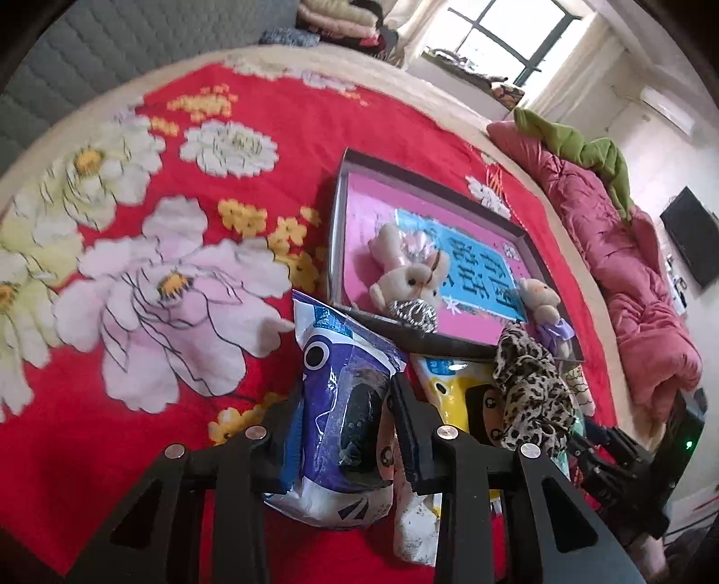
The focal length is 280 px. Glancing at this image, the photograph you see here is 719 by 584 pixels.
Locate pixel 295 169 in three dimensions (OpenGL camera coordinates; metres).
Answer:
(-0.060, 0.141, -0.252)

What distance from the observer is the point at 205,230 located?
0.592 feet

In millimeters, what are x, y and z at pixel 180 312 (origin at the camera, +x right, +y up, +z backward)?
(-93, -2, -128)

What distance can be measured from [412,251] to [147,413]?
0.205 m

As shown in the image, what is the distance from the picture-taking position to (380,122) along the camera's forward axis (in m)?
0.403

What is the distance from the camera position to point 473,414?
0.520 feet

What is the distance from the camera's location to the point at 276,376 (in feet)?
0.454

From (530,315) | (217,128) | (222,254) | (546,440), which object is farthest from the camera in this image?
(530,315)

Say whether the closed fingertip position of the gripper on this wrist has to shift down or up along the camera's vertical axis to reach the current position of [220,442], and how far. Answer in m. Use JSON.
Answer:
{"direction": "down", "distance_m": 0.029}

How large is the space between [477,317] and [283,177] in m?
0.225

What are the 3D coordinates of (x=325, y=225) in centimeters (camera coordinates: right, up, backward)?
(-2.5, 7.1, -22.9)

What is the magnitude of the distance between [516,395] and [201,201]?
0.846ft

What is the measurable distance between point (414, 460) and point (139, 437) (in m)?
0.131

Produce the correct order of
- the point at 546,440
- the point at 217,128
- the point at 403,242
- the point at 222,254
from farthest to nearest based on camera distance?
1. the point at 217,128
2. the point at 403,242
3. the point at 222,254
4. the point at 546,440

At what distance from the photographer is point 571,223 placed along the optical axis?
0.678 m

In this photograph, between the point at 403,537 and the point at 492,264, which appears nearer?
the point at 403,537

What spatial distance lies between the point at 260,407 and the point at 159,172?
211mm

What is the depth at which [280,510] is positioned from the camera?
80mm

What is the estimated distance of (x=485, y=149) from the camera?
2.280 feet

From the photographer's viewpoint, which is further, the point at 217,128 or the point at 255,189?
the point at 217,128

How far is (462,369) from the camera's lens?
0.591ft

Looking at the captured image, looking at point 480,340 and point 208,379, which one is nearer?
point 208,379

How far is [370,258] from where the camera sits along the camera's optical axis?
8.85 inches

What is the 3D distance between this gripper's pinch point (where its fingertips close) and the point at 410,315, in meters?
0.054

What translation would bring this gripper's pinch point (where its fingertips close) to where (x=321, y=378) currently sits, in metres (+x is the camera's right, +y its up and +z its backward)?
(-0.013, 0.008, 0.027)

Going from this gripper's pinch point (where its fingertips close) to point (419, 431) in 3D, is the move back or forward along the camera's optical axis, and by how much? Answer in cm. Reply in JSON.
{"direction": "back", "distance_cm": 5.0}

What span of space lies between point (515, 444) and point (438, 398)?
57mm
